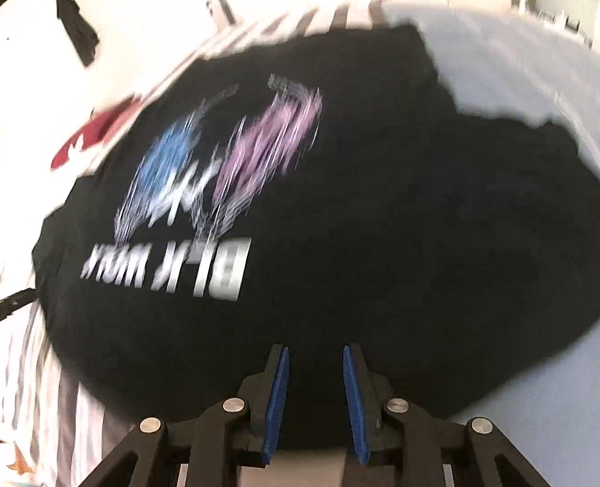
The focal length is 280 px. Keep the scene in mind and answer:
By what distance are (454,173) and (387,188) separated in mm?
56

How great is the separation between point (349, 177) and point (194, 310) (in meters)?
0.152

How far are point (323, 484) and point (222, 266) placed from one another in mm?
158

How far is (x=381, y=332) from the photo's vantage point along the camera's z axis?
0.471ft

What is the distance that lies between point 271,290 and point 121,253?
188mm

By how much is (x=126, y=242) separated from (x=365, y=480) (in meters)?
0.298

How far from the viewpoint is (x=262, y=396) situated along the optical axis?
0.073m

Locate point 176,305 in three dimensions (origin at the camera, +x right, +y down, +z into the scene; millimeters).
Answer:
(-94, 45, 193)

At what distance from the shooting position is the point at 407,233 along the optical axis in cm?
17.3

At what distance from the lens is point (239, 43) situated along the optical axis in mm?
602

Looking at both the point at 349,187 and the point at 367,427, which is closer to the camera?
the point at 367,427

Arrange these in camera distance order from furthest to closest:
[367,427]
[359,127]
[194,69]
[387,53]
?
[194,69] > [387,53] > [359,127] > [367,427]

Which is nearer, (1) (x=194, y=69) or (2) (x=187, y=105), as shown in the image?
(2) (x=187, y=105)

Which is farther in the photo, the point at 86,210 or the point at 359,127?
the point at 86,210

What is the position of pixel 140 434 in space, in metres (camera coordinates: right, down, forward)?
(-0.044, 0.049, 0.052)

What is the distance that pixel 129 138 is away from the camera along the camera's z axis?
1.363 feet

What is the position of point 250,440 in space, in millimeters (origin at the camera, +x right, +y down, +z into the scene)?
(-14, 51, 59)

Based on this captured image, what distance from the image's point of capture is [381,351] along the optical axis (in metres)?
0.138

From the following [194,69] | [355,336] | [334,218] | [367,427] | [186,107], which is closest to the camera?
[367,427]

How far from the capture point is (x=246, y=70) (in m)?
0.414

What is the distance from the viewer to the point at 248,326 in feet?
0.550

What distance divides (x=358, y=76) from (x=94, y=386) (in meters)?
0.439

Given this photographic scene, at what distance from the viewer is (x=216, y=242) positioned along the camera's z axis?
212mm
